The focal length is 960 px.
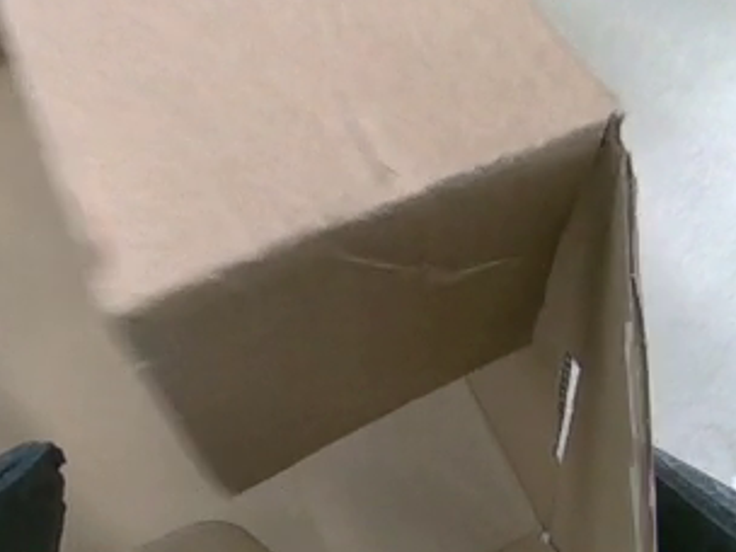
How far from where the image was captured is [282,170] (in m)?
0.10

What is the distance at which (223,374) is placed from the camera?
11.3 cm

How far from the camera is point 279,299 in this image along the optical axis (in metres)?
0.11

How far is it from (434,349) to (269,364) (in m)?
0.03

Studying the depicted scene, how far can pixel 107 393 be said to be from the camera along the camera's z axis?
1.003 feet

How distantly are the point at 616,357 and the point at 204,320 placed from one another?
46mm

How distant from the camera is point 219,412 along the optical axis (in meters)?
0.12

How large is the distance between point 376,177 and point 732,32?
27.4cm

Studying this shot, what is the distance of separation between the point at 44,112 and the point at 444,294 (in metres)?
0.05

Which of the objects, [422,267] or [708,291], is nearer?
[422,267]

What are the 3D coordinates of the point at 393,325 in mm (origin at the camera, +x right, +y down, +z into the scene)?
(3, 6, 122)

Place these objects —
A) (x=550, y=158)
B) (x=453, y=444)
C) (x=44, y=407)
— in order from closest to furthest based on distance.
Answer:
(x=550, y=158) → (x=453, y=444) → (x=44, y=407)

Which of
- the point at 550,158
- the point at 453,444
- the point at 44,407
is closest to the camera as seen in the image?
the point at 550,158

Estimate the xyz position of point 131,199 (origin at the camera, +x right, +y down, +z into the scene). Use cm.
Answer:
(-2.5, -0.8, 10.1)

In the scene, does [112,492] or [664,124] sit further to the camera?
[664,124]

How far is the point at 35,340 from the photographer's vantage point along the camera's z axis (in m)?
0.32

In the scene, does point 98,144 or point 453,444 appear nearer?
point 98,144

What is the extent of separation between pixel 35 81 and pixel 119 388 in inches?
8.28

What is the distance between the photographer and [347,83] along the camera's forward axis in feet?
0.35

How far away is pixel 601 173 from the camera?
0.348 feet

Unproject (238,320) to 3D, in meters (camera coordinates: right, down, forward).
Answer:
(-0.014, 0.005, 0.106)

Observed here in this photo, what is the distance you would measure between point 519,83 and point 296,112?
0.080 feet

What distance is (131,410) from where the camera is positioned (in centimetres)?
30.2
